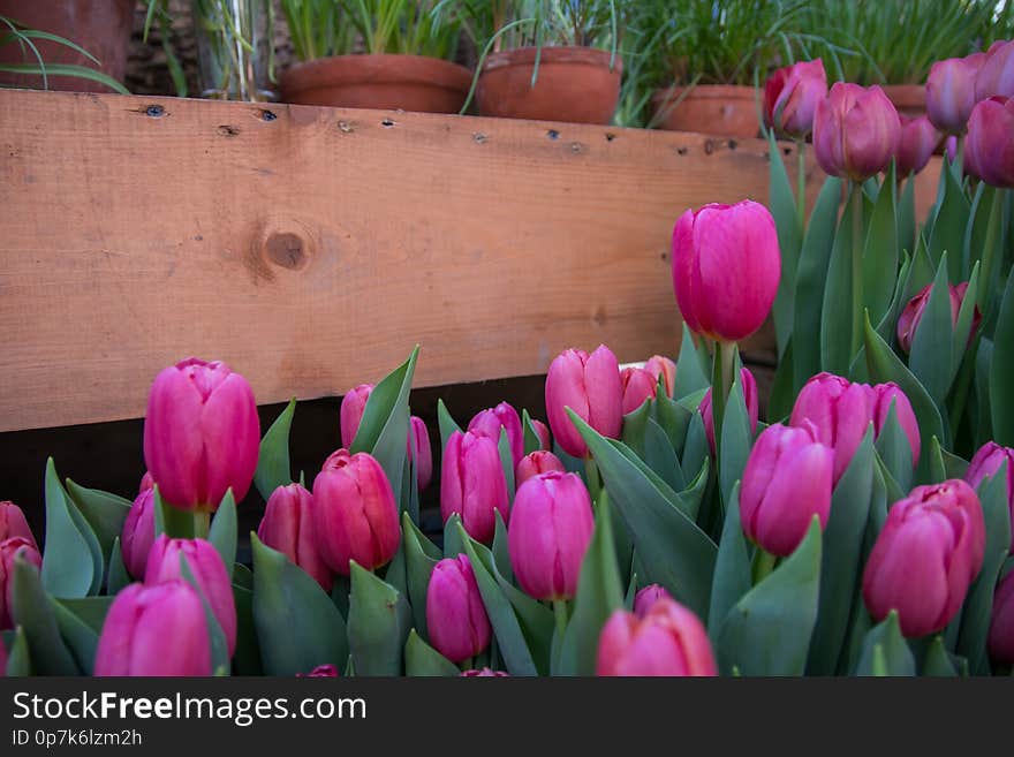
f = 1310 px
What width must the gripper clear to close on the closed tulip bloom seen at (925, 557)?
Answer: 38 mm
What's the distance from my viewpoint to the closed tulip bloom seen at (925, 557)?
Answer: 476 mm
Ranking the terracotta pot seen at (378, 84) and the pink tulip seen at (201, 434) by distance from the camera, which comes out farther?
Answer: the terracotta pot
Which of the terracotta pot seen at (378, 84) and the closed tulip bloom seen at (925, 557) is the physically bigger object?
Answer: the terracotta pot
